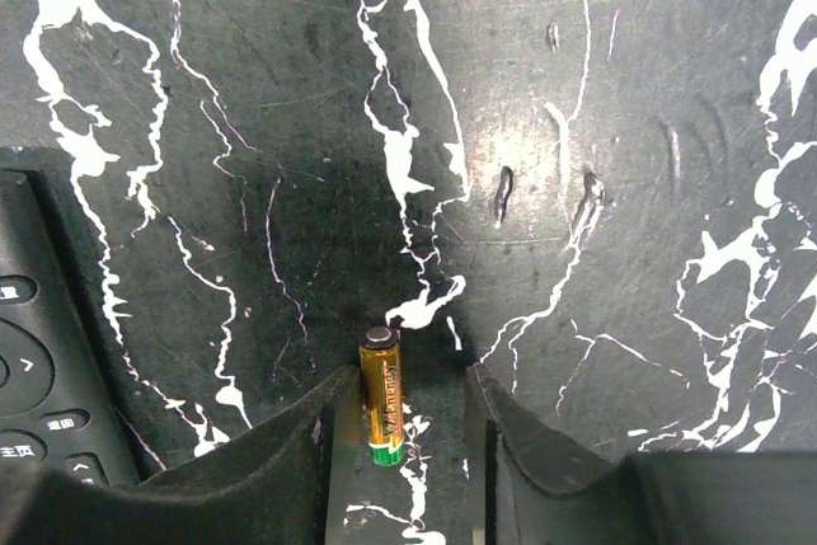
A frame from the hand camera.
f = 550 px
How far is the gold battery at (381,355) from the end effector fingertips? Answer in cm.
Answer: About 1.1 cm
